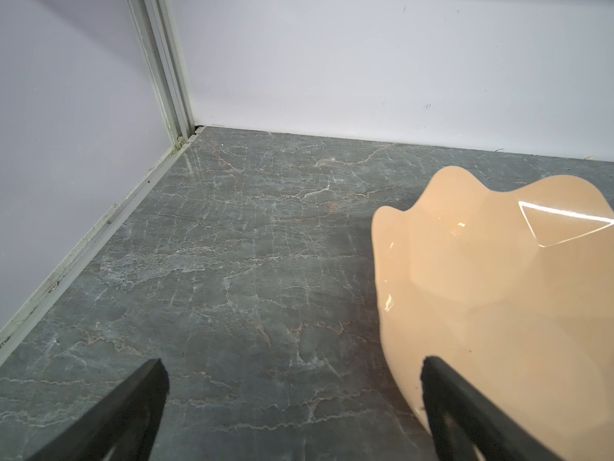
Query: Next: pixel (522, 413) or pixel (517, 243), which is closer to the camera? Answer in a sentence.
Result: Weighing pixel (522, 413) against pixel (517, 243) for camera distance, the nearer is pixel (522, 413).
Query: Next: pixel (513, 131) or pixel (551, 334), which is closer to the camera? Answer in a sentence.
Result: Weighing pixel (513, 131) against pixel (551, 334) for camera distance, the nearer is pixel (551, 334).
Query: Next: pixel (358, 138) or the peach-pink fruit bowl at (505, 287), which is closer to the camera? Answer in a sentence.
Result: Weighing pixel (358, 138) against the peach-pink fruit bowl at (505, 287) for camera distance, the nearer is the peach-pink fruit bowl at (505, 287).
